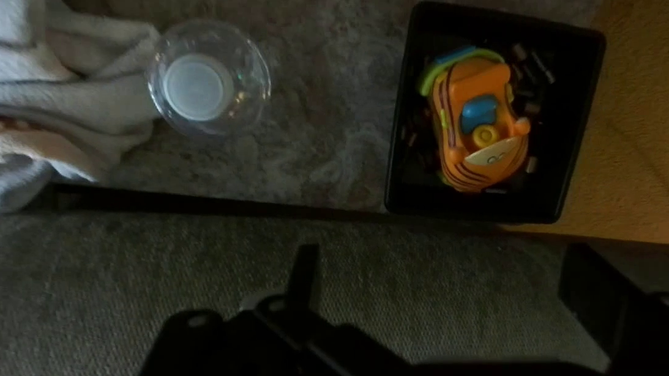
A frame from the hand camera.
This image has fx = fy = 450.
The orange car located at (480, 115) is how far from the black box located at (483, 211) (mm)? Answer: 98 mm.
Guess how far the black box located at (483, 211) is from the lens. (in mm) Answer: 408 mm.
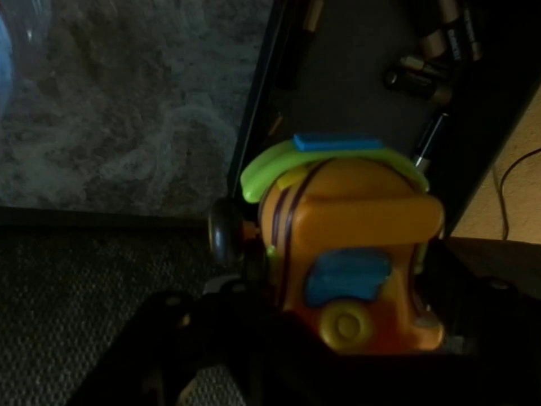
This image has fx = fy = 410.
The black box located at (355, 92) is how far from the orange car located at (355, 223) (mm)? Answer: 146 mm.
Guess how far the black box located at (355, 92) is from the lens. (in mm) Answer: 262 mm.
